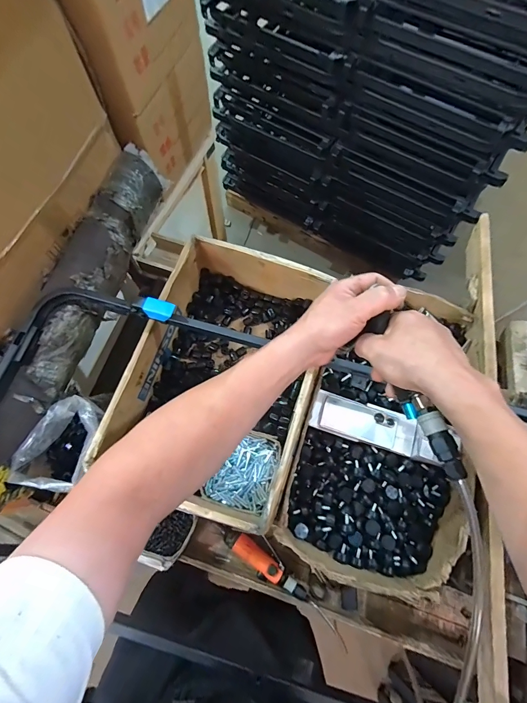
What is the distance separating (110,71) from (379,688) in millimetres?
1966

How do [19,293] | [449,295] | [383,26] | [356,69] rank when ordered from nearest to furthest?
[19,293] < [383,26] < [356,69] < [449,295]

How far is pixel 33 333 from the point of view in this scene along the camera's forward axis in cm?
61.4

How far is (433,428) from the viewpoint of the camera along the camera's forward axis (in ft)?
1.09

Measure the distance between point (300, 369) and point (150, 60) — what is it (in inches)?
30.58

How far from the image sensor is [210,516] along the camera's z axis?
563 millimetres

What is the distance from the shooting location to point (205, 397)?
351 millimetres

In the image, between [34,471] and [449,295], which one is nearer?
[34,471]

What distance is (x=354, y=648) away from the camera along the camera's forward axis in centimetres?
125.1

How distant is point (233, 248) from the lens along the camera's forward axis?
714 mm

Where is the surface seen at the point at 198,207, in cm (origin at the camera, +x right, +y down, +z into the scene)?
(-24.8, -55.1, 125.4)

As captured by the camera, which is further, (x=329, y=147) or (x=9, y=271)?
(x=329, y=147)

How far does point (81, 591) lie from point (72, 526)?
2.28 inches

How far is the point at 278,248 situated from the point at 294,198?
271 mm

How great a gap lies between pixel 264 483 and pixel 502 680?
18.12 inches

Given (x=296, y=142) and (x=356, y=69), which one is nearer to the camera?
(x=356, y=69)

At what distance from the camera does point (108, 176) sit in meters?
0.76

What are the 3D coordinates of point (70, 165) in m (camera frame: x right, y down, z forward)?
(-0.382, -0.368, 0.650)

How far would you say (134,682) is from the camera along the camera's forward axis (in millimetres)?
477

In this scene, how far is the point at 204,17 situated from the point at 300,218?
80.8cm

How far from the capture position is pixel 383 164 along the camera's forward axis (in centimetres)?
112.7

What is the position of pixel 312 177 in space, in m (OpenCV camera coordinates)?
(0.187, -0.666, 1.260)

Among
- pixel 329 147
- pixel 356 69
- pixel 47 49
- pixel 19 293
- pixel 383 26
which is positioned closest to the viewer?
pixel 47 49
